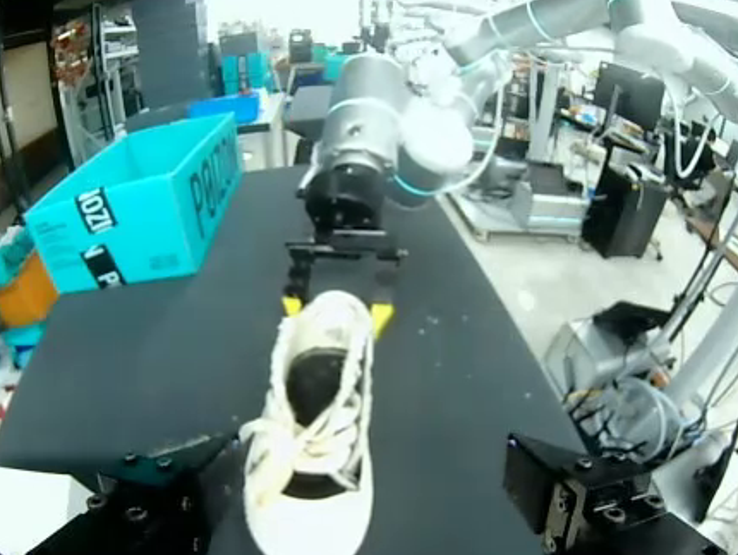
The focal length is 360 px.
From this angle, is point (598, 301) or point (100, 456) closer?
point (100, 456)

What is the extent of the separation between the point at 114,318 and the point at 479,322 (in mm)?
481

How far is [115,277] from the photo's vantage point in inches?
17.60

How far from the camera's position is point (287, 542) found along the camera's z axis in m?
0.188

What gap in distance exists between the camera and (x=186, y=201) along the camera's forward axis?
1.463ft

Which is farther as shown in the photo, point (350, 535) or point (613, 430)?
point (613, 430)

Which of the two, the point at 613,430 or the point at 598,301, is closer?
the point at 613,430

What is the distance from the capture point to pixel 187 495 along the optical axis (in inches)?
2.48

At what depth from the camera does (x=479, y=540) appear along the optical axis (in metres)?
0.223

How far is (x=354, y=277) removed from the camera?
487 millimetres

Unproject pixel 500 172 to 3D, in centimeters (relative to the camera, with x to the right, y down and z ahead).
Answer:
(91.6, -75.3, 237.4)

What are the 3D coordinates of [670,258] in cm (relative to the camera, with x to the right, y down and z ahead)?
(252.3, -23.7, 227.7)

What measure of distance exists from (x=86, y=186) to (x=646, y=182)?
2.576 m

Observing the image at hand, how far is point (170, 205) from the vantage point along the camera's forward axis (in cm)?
41.2

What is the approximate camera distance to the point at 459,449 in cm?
29.4

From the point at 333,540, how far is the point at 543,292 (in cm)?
179.0

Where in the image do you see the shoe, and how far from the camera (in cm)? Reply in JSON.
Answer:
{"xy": [313, 442], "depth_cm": 22.0}

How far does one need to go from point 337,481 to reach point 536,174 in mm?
2171
